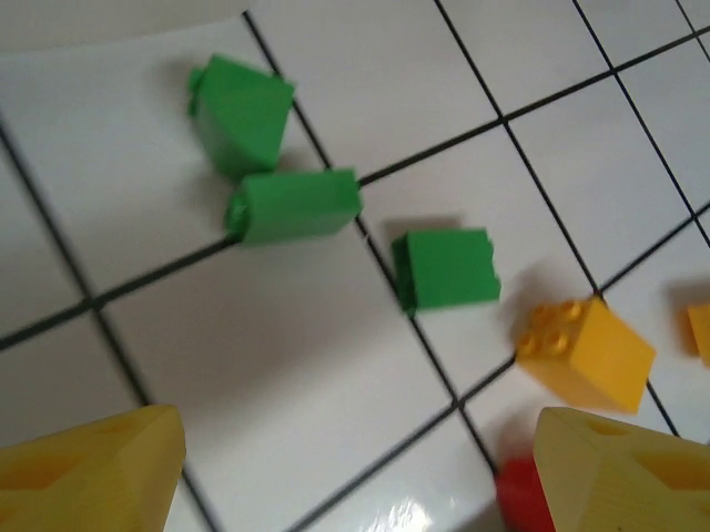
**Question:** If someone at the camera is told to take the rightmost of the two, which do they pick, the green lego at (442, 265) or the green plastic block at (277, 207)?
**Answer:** The green lego.

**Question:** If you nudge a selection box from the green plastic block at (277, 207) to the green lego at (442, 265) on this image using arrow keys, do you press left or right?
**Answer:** Right.

